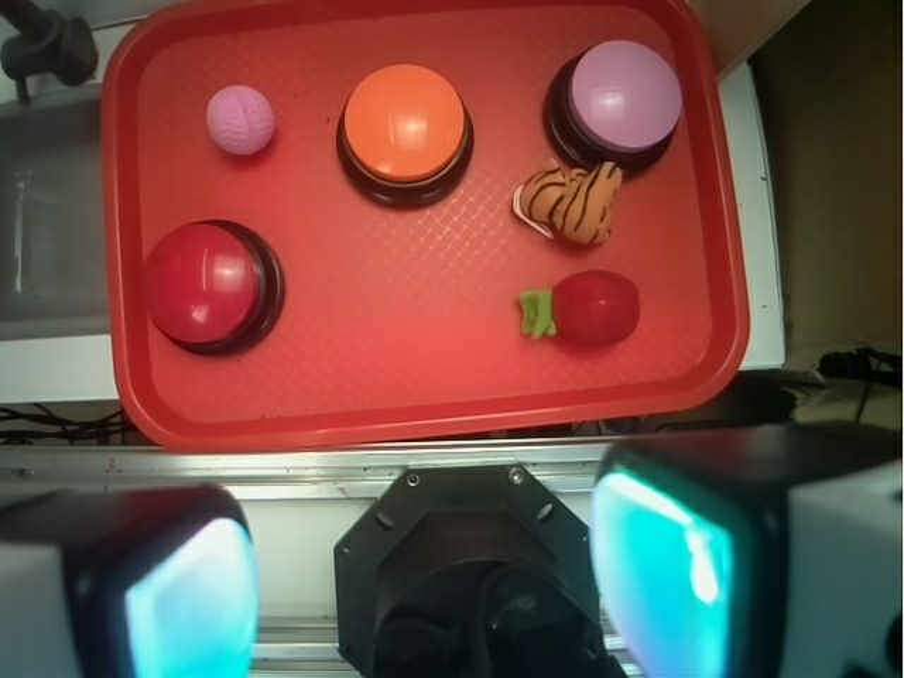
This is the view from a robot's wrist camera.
Q1. Verify: width of the pink ball @ (242, 119) > 3 cm?
A1. yes

Q2. How far should the jaws open to grab the pink button @ (617, 98)? Measure in centimetres.
A2. 7.2 cm

Q3. depth of the red tray @ (424, 373)
Measure in centimetres.
A3. 30.2 cm

Q4. what depth is the orange tiger plush @ (574, 201) at
Measure in centimetres.
A4. 27.0 cm

